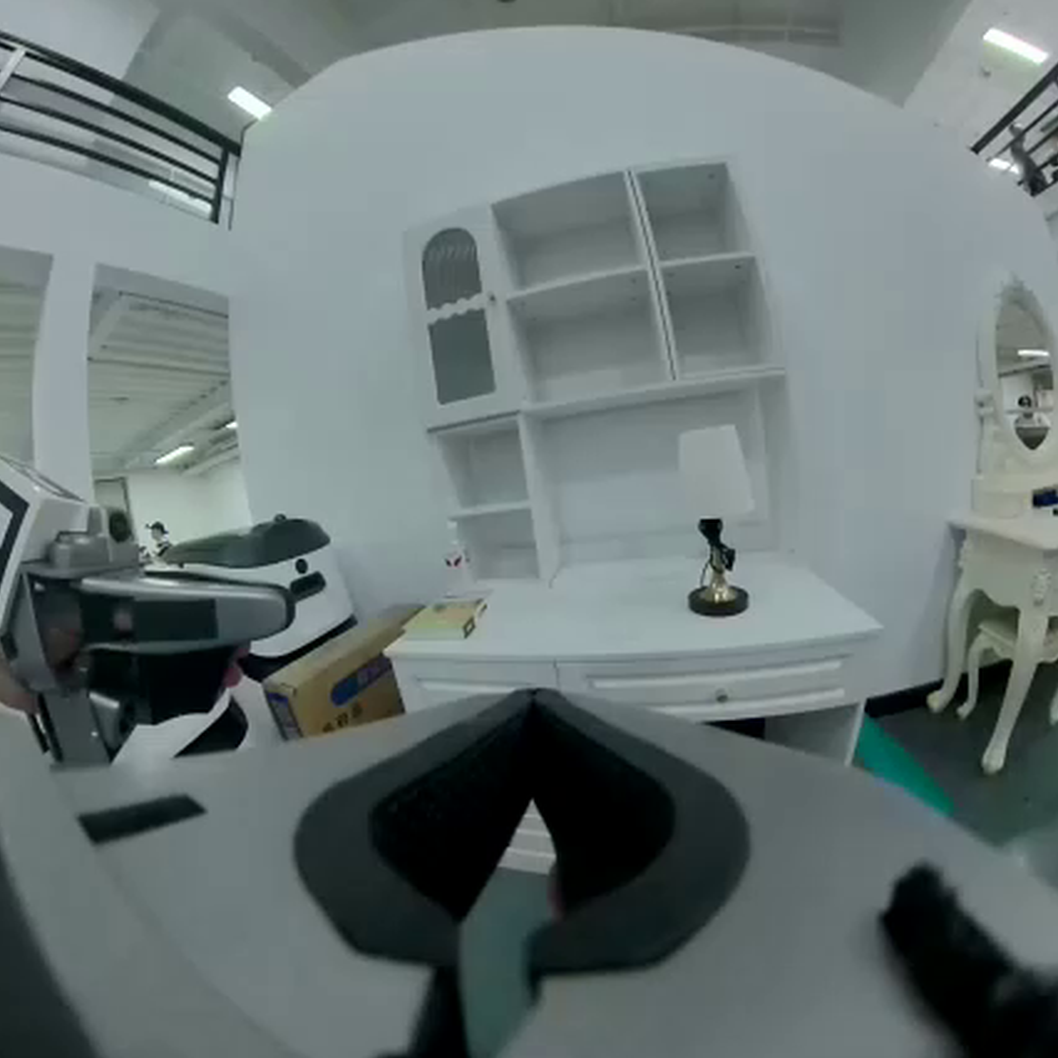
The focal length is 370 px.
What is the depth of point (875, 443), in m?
0.944
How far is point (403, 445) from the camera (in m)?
1.384
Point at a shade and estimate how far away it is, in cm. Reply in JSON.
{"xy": [716, 485], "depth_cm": 69.3}
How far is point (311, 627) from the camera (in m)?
1.162
